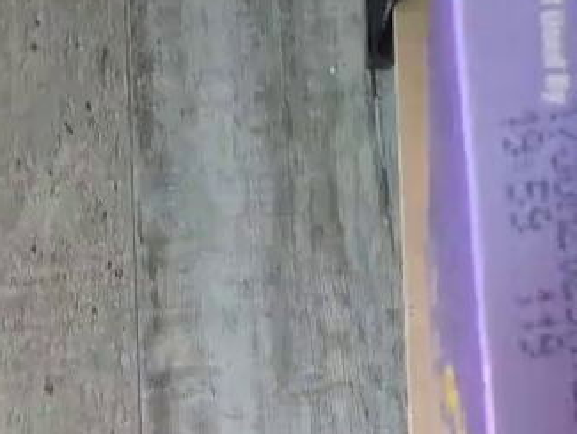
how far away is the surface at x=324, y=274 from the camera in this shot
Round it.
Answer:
38 centimetres
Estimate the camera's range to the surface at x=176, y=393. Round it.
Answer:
38 centimetres
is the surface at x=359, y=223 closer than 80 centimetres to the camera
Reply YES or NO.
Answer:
YES
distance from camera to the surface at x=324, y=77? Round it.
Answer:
38 centimetres
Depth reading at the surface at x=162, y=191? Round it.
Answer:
38 centimetres
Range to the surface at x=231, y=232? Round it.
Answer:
38 centimetres
